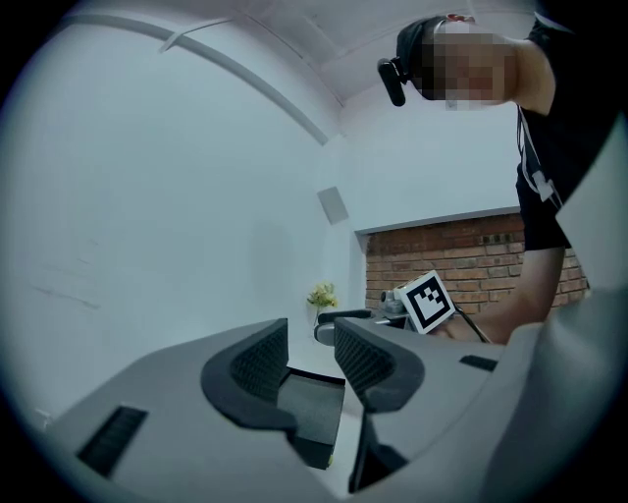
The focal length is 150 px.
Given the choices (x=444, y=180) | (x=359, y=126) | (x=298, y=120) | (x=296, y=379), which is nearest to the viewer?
(x=296, y=379)

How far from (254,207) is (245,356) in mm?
615

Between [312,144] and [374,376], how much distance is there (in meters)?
1.196

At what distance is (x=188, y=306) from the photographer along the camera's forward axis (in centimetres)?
37.9

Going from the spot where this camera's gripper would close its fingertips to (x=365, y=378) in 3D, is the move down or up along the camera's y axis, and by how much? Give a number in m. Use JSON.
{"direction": "down", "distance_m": 0.027}

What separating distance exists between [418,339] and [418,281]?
0.407 feet

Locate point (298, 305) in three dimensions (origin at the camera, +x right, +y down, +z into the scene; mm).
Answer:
(-76, 275, 713)

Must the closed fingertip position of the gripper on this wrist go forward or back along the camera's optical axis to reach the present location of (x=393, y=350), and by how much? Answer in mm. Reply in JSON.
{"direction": "back", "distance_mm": 48}

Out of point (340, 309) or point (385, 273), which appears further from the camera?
point (385, 273)

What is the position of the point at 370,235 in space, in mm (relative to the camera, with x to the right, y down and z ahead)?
(390, -103, 986)

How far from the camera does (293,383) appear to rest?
0.962ft

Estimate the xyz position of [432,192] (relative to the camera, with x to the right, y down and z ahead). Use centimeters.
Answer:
(62.4, -30.7, 63.1)

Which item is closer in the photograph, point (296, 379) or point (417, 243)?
point (296, 379)

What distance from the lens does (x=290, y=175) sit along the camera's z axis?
75.8cm

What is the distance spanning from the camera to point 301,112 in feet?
2.546

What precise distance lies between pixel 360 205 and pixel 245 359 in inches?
38.05

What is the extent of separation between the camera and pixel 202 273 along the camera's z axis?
0.427 metres

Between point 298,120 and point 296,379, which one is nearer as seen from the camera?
point 296,379

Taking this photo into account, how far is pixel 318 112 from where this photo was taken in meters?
0.924

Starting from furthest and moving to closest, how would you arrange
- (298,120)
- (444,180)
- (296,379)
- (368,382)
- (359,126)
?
(359,126), (298,120), (444,180), (296,379), (368,382)

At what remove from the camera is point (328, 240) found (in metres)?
0.933

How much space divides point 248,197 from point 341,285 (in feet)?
2.131

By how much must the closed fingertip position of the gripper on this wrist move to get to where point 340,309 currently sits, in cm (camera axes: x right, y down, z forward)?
(14.2, 28.2, 67.7)

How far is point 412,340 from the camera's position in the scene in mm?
68

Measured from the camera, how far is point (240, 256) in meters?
0.535

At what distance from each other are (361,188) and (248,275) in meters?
0.861

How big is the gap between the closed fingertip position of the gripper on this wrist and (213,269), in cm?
49.7
